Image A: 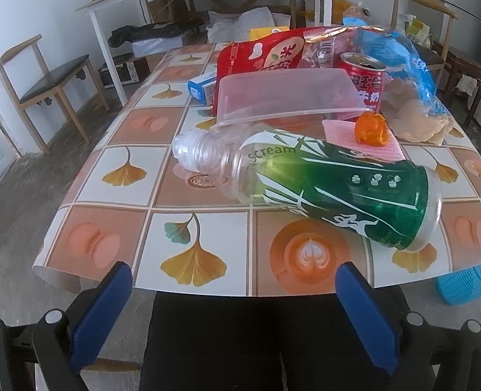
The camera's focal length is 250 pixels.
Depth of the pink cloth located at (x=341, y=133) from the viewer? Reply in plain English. The pink cloth located at (x=341, y=133) is at a depth of 9.2 inches.
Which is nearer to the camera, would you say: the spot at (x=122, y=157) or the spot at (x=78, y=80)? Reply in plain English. Looking at the spot at (x=122, y=157) and the spot at (x=78, y=80), the camera sits closer to the spot at (x=122, y=157).
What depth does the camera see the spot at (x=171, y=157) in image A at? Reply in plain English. In camera coordinates, the spot at (x=171, y=157) in image A has a depth of 11.0 inches.
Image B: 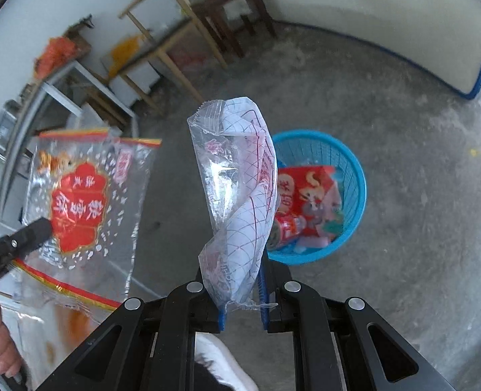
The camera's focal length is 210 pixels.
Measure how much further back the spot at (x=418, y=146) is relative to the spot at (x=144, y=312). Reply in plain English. With the spot at (x=144, y=312) set to zero depth, the spot at (x=418, y=146) sits at 14.3 inches.
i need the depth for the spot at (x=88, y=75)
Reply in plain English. As far as I can tell, the spot at (x=88, y=75) is 34.6 inches from the camera.
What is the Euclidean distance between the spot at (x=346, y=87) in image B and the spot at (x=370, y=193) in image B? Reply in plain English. Between the spot at (x=346, y=87) in image B and the spot at (x=370, y=193) in image B, the distance is 17.1 inches.
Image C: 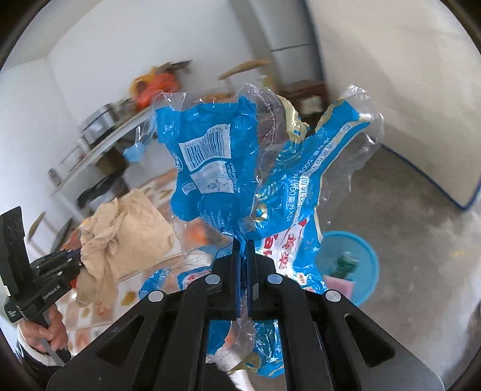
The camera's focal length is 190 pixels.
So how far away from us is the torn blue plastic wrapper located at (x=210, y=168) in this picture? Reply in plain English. The distance from the camera to the torn blue plastic wrapper located at (x=210, y=168) is 4.1 inches.
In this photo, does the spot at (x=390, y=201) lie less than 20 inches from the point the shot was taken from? no
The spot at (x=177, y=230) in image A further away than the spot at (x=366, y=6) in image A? no
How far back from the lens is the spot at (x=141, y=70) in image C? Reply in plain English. Relative to the camera, the spot at (x=141, y=70) in image C sits at a depth of 58.0 inches.
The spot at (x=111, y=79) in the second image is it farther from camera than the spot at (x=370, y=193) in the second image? yes
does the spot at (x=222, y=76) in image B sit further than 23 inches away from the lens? yes
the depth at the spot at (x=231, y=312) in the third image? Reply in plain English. The camera is separated from the spot at (x=231, y=312) in the third image by 2.5 inches.
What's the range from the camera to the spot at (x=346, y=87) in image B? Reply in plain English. The distance between the lens and the spot at (x=346, y=87) in image B is 24.5 inches.
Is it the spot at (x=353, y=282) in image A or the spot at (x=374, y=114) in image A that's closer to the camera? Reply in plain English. Of the spot at (x=353, y=282) in image A and the spot at (x=374, y=114) in image A, the shallower in depth is the spot at (x=353, y=282) in image A.
